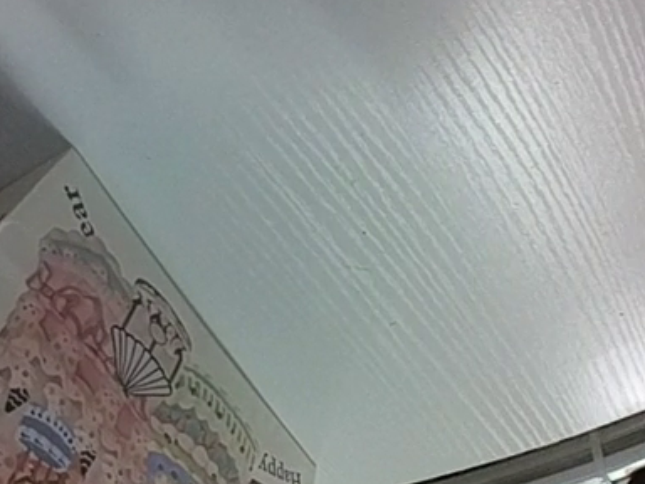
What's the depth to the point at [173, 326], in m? 0.217 m.
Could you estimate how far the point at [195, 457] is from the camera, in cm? 20.0 cm.
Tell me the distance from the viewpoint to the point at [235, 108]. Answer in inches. 7.1 in.
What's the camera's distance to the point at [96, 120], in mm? 187 mm.
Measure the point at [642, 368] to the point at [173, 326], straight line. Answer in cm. 20.4 cm.
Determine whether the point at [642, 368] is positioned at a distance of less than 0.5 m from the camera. Yep.
